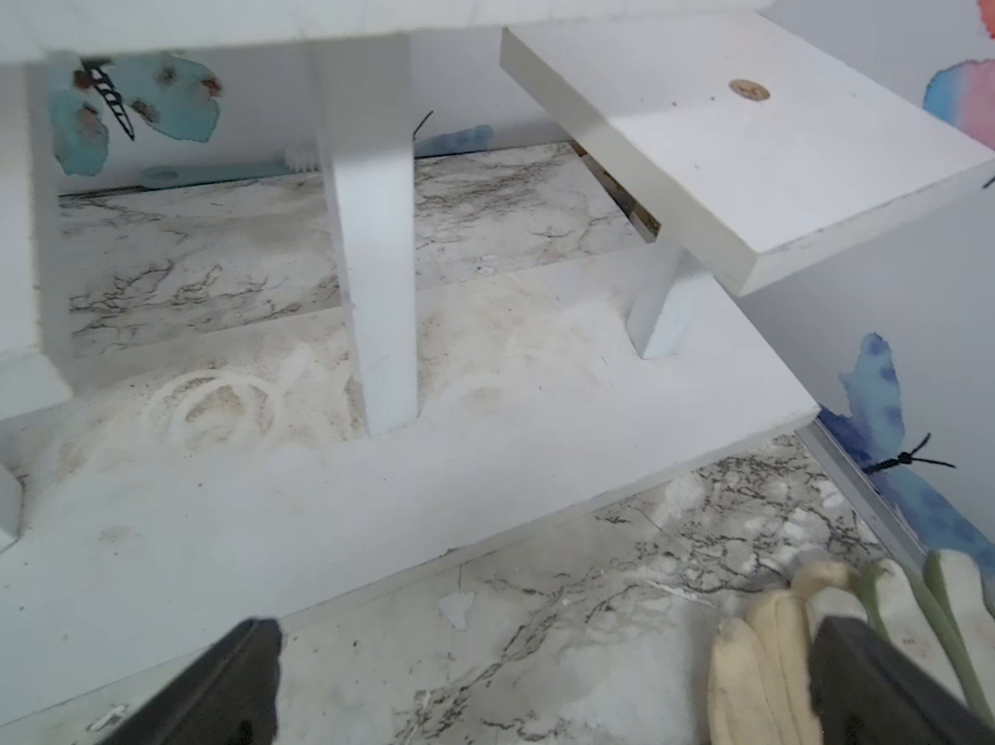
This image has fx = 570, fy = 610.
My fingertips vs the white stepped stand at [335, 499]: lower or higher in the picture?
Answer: lower
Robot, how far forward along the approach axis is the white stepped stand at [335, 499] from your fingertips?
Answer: 130 mm
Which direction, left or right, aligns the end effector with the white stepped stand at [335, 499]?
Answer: left
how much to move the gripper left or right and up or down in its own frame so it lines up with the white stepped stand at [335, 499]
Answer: left by 88 mm, down by 83 mm
